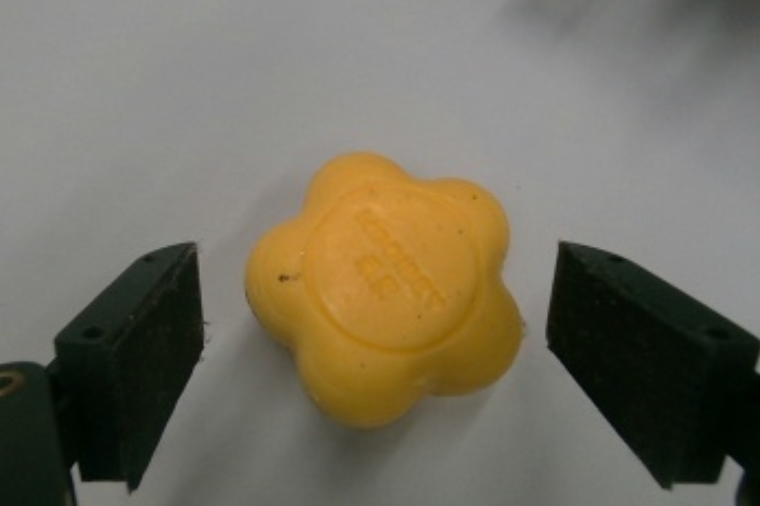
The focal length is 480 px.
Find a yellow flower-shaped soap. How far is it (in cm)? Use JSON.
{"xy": [377, 292], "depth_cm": 10.0}
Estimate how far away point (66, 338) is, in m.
0.065
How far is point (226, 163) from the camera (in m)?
0.151
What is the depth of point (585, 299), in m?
0.084
